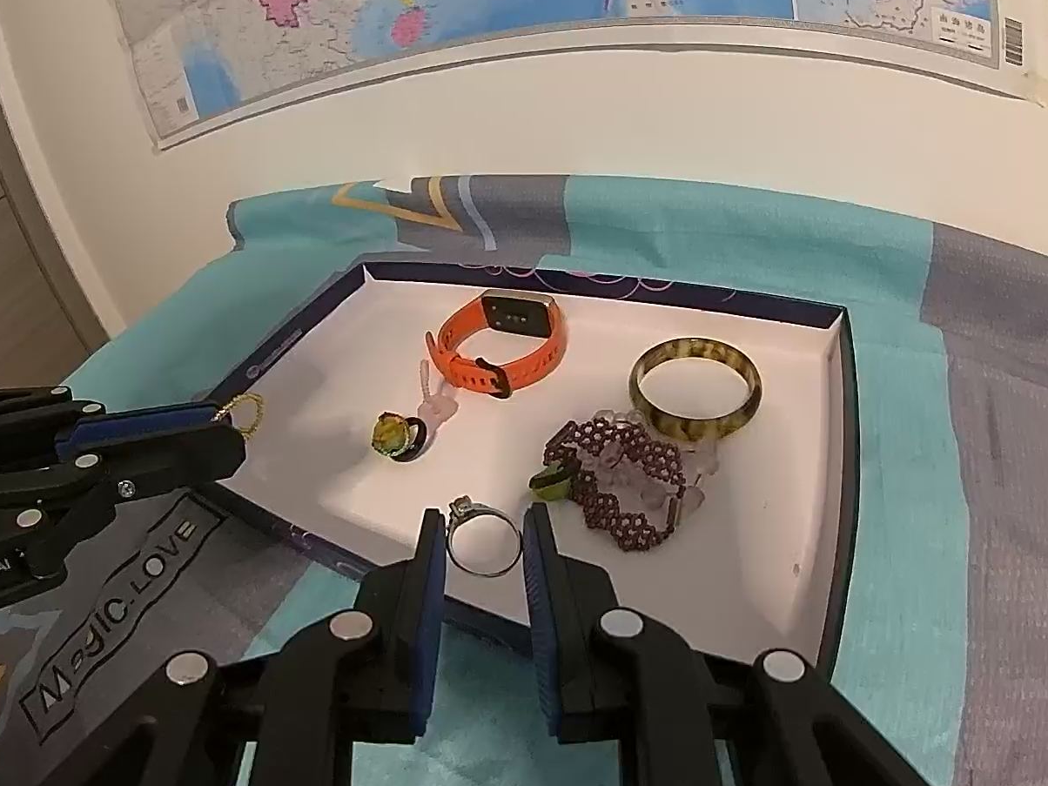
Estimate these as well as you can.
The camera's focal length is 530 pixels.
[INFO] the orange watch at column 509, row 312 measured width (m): 0.07
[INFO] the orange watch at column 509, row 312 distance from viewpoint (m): 0.29
